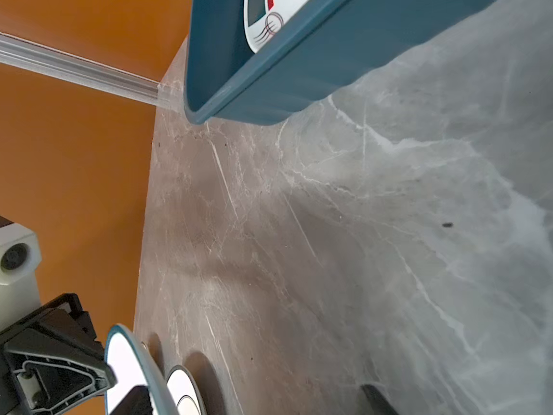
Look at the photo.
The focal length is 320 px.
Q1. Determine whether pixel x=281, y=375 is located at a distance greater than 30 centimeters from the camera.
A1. no

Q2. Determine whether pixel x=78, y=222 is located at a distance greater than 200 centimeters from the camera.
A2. no

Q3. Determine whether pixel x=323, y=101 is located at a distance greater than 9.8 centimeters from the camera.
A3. yes

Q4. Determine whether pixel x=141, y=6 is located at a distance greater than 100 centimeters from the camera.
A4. no

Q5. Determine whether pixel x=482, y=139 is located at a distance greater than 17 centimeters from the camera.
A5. no

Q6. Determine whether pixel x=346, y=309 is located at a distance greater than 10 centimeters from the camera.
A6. yes

